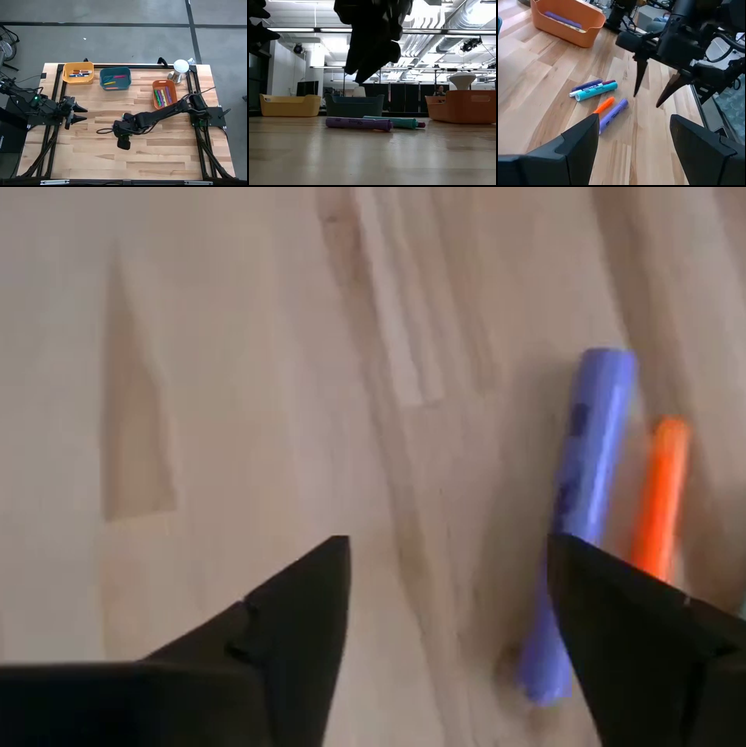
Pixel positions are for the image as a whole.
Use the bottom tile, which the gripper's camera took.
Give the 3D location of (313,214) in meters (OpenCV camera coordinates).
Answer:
(-0.024, -0.104, 0.208)

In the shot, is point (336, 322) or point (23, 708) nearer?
point (23, 708)

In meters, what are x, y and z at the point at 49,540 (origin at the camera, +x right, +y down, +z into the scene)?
(-0.133, 0.030, 0.214)

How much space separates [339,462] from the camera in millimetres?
196

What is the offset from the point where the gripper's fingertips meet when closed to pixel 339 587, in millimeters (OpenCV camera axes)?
(-24, 3, -16)

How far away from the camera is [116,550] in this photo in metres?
0.209

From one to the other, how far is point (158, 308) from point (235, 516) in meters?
0.093

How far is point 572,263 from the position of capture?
18.7 centimetres

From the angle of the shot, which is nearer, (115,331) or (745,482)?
(745,482)

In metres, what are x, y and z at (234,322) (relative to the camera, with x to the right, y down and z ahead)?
(-0.056, -0.059, 0.209)

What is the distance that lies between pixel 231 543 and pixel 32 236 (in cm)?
16.4

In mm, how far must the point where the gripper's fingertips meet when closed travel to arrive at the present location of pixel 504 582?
82

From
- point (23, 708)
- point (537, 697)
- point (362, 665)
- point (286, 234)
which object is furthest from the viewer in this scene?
point (286, 234)

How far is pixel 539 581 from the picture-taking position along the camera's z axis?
6.96 inches

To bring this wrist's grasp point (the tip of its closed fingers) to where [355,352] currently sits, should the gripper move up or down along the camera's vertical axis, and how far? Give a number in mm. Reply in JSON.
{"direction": "up", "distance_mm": 64}

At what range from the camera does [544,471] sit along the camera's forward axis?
0.597ft

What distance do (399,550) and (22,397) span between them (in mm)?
173

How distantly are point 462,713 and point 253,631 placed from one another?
141mm

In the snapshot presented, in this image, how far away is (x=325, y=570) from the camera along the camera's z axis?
0.087 meters

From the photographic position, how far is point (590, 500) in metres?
0.165

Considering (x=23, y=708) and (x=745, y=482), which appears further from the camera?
(x=745, y=482)

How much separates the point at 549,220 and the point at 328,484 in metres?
0.134

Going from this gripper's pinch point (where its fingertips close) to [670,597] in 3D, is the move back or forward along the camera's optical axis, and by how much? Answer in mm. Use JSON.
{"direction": "back", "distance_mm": 37}

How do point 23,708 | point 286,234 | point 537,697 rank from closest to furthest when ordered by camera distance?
point 23,708 → point 537,697 → point 286,234

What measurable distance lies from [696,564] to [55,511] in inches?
9.86

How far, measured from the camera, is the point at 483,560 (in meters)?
0.183

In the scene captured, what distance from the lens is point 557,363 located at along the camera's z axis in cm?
18.5
